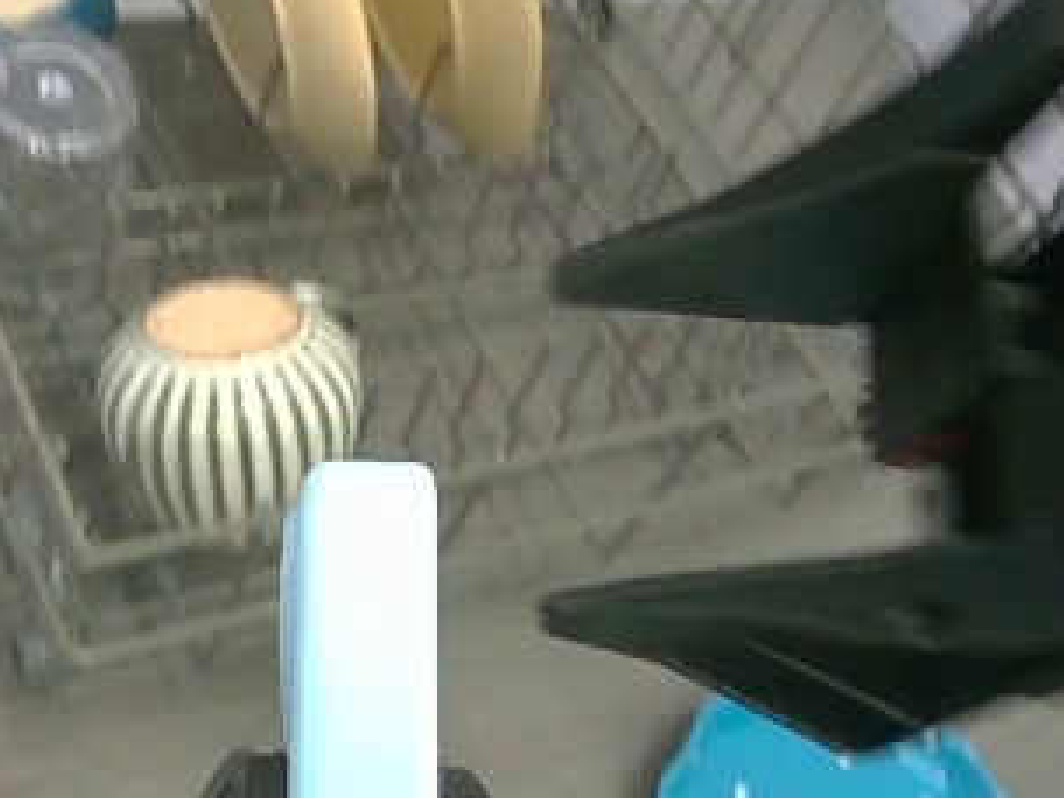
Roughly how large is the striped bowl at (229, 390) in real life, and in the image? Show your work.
Real size ≈ 9.9 cm
Edges: (105, 439), (358, 355)
Size in pixels = √((358 - 105)² + (439 - 355)²) = 267 px
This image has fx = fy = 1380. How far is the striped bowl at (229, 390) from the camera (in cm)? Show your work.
Depth = focal length × real size / size in pixels = 1380 × 9.9 / 267 = 51.2 cm
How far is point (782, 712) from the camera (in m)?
0.29
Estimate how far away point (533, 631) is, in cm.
64.0
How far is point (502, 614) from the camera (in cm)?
63.9
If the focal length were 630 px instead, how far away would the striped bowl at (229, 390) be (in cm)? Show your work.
Depth = focal length × real size / size in pixels = 630 × 9.9 / 267 = 23.4 cm
